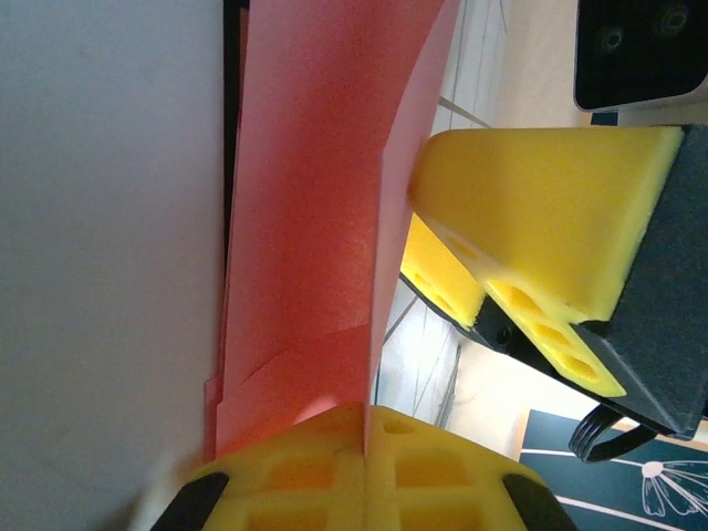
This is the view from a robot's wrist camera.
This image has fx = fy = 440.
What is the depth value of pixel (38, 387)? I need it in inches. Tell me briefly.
I'd say 1.8 inches.
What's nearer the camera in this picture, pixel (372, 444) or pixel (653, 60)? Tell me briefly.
Should be pixel (372, 444).
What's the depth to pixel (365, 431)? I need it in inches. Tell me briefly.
Maybe 2.8 inches.
